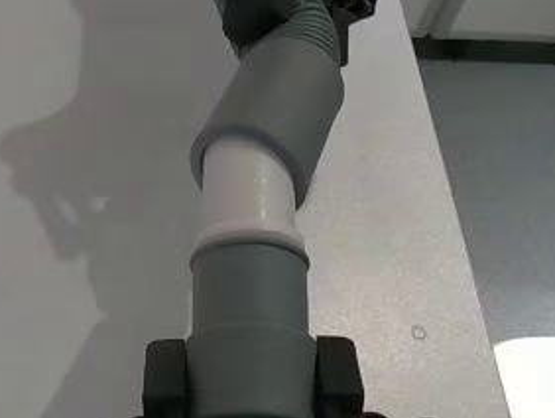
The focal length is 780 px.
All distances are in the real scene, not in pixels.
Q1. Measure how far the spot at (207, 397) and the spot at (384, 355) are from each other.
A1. The spot at (207, 397) and the spot at (384, 355) sit about 12 centimetres from each other.

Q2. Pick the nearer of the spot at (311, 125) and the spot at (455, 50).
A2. Of the spot at (311, 125) and the spot at (455, 50), the one in front from the camera's view is the spot at (311, 125).

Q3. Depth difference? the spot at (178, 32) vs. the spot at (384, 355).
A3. Measured from the camera, the spot at (178, 32) sits behind the spot at (384, 355) by 6 centimetres.

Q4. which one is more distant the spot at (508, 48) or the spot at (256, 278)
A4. Seen from the camera, of the spot at (508, 48) and the spot at (256, 278) the further one is the spot at (508, 48).

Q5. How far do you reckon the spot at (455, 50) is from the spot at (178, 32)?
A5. As the crow flies, the spot at (455, 50) to the spot at (178, 32) is 112 centimetres.

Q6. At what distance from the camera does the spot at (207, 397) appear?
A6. The z-distance from the camera to the spot at (207, 397) is 15 centimetres.

